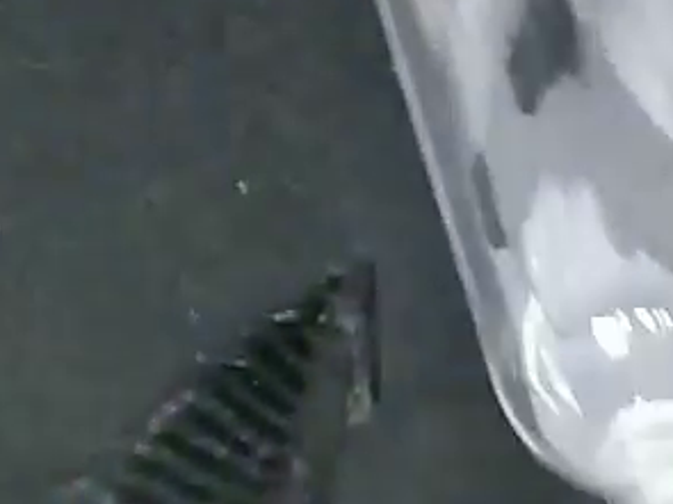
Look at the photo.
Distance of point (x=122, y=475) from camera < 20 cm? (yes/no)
yes
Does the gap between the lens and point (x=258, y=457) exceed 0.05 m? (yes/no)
yes
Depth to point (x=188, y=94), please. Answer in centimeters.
around 15.3 cm
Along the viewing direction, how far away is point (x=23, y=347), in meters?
around 0.176 m
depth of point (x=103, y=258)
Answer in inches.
around 6.6 in
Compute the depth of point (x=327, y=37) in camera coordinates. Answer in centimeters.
around 14.8 cm
